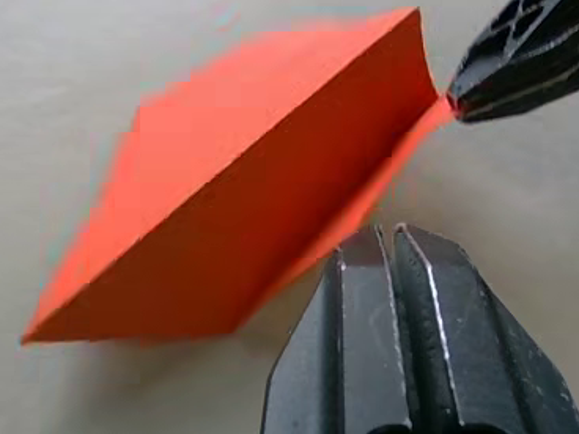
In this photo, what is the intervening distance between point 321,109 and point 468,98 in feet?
0.122

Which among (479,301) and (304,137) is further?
(304,137)

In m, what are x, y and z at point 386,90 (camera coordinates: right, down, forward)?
(0.028, -0.036, 0.175)

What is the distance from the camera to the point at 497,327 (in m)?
0.068

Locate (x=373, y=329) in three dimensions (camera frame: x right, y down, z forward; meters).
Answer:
(0.009, 0.012, 0.068)

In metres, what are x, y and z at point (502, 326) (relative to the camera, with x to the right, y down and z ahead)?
(0.024, 0.012, 0.068)

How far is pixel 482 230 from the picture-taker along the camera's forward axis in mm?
200

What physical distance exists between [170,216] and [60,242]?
0.059m

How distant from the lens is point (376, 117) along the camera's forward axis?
174 mm

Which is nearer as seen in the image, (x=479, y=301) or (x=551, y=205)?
(x=479, y=301)

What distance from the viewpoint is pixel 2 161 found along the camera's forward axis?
0.200m

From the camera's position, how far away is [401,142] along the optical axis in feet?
0.582

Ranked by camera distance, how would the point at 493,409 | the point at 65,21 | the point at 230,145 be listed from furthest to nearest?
1. the point at 65,21
2. the point at 230,145
3. the point at 493,409

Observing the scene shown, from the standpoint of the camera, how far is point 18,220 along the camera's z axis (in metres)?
0.187

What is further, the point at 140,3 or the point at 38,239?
the point at 140,3

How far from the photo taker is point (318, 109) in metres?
0.158

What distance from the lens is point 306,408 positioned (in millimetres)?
62

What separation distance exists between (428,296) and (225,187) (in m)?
0.081

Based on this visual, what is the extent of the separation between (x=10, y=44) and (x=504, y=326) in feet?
0.724

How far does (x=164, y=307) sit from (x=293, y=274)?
0.115 ft

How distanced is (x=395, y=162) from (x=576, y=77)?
0.170ft

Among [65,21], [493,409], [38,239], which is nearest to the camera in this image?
[493,409]

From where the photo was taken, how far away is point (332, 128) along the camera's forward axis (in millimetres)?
162
